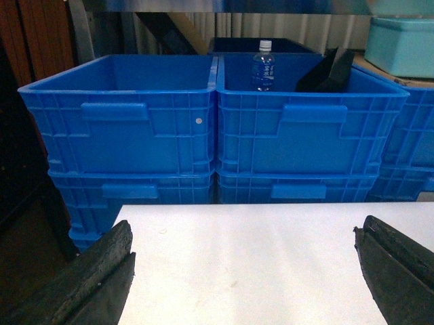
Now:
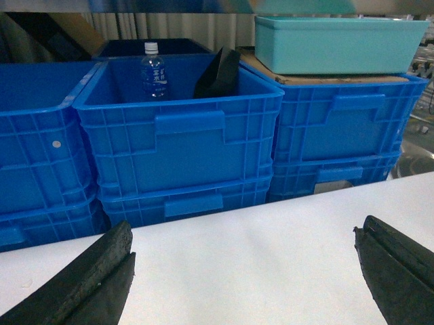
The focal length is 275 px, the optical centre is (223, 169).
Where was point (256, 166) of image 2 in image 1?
[365, 164]
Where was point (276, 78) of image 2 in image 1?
[395, 80]
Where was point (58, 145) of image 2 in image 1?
[200, 121]
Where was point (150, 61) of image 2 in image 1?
[262, 58]
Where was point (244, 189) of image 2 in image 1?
[348, 184]
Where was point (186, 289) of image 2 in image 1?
[296, 261]
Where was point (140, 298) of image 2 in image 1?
[255, 261]
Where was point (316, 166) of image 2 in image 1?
[425, 173]
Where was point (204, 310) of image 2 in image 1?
[314, 282]
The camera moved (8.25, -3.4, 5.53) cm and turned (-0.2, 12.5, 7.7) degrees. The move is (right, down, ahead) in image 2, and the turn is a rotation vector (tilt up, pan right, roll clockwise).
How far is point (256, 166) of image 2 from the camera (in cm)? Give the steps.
Same point in image 1: (365, 164)
Lens distortion: small
Without the rotation = (365, 164) rotated by (0.2, -12.5, -7.7) degrees = (294, 150)
Parallax in x = 294 - 256 = 38 px
Pixels from centre = 294 - 223 = 71 px
Depth = (focal length · move right - pixels from centre · move ahead) / parallax = (275 · 8.25 - 71 · 5.53) / 38 = (2268.75 - 392.63) / 38 = 1876.12 / 38 = 49.4 cm
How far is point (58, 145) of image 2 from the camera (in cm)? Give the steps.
Same point in image 1: (200, 121)
Lens distortion: small
Without the rotation = (200, 121) rotated by (0.2, -12.5, -7.7) degrees = (131, 126)
Parallax in x = 131 - 58 = 73 px
Pixels from centre = 131 - 223 = -92 px
Depth = (focal length · move right - pixels from centre · move ahead) / parallax = (275 · 8.25 - (-92) · 5.53) / 73 = (2268.75 - (-508.76)) / 73 = 2777.51 / 73 = 38.0 cm
